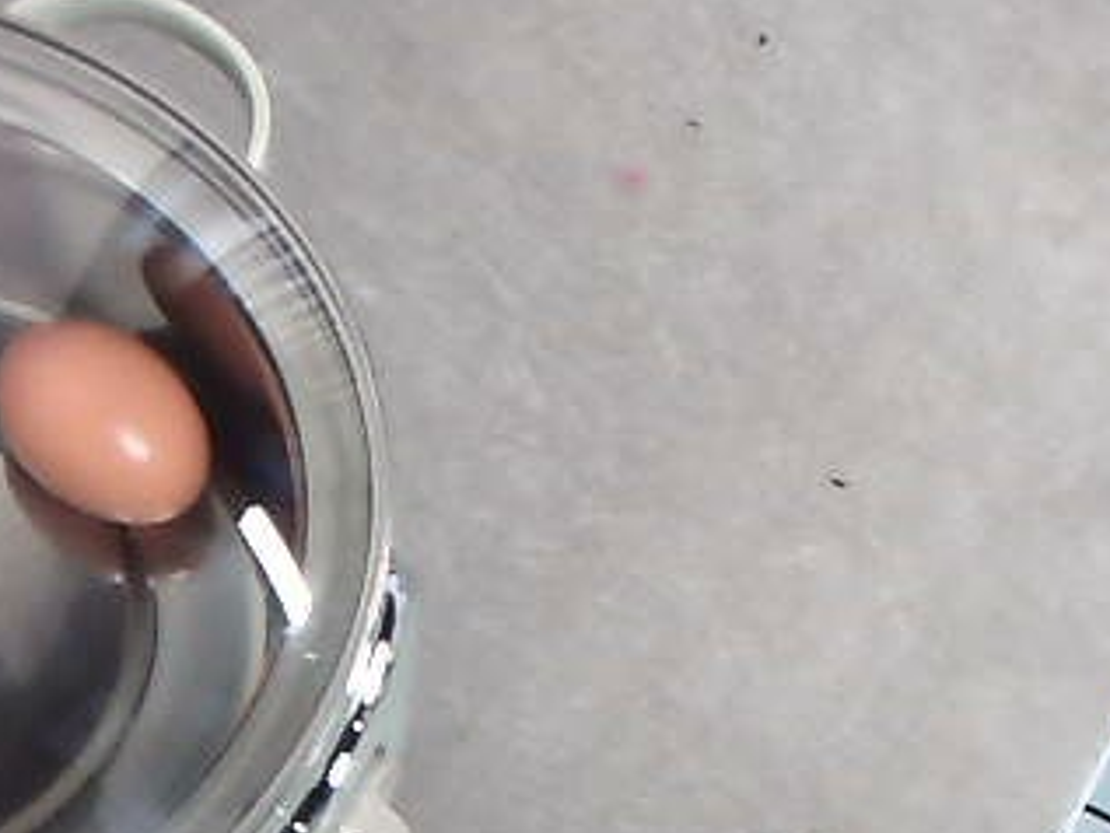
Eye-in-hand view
Please work out how wide the brown egg at (103,425) is. Answer in a sentence.
Answer: I'd put it at 6.0 cm.
Looking at this photo, what's the depth of the pot at (15,768)? Tell me briefly.
Answer: 41.2 cm or so.
